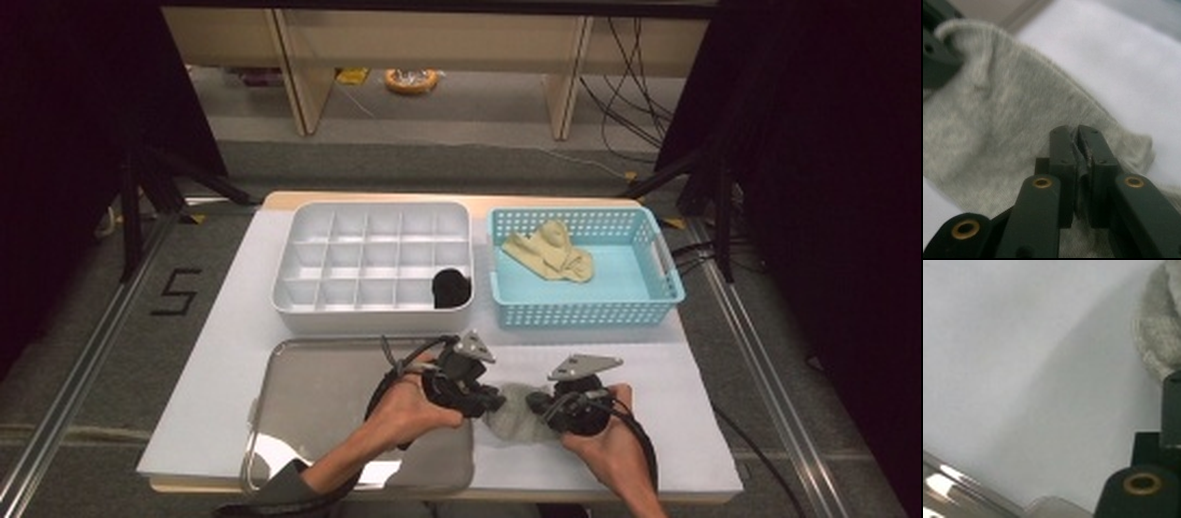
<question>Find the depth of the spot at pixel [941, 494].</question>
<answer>146 mm</answer>
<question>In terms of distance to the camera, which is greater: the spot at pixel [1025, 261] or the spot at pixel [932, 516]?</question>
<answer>The spot at pixel [1025, 261]</answer>
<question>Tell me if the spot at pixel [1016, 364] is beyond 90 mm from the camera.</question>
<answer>Yep</answer>
